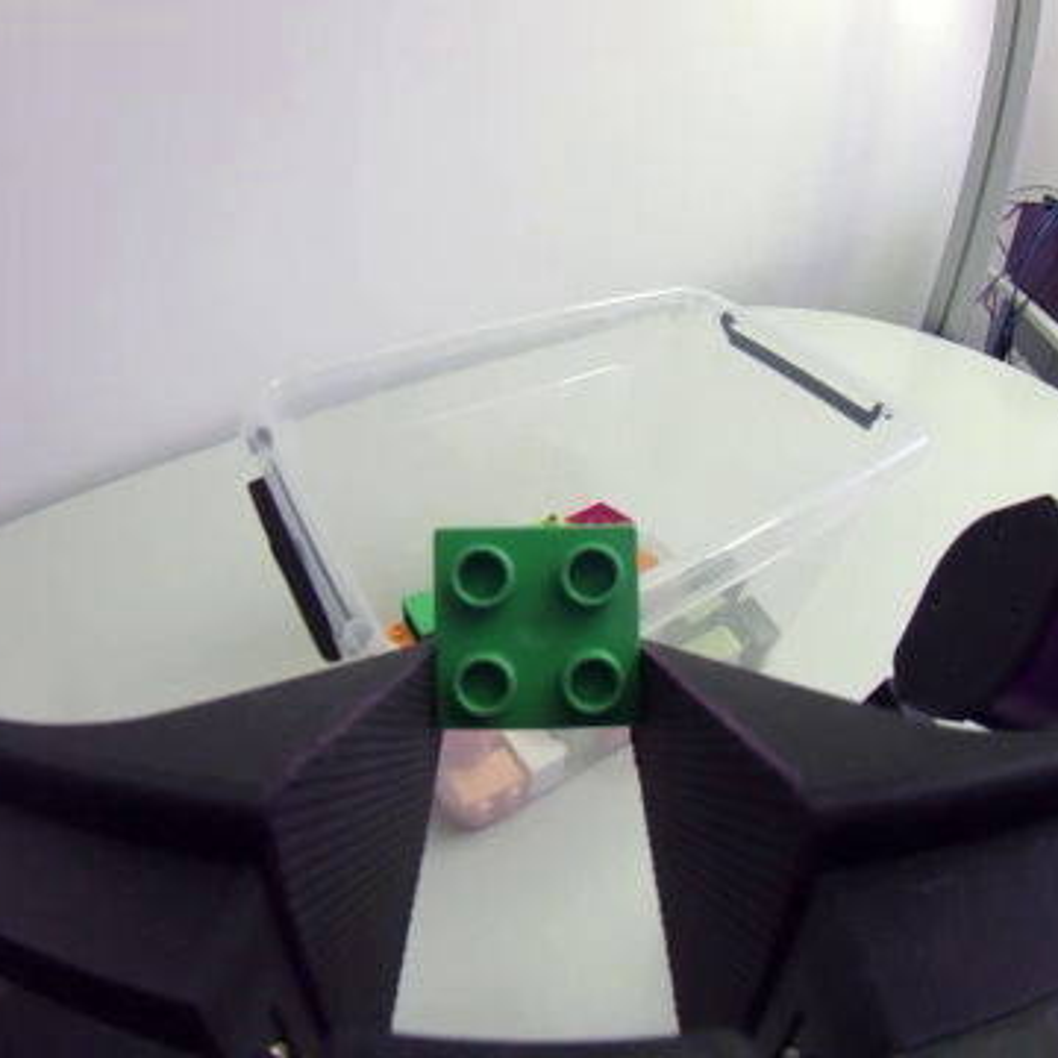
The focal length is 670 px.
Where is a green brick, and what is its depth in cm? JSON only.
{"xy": [542, 624], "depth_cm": 9.7}
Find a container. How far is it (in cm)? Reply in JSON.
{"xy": [768, 483], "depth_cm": 38.7}
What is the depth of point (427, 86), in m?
0.490
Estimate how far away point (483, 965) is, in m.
0.243
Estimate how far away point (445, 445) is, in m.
0.350
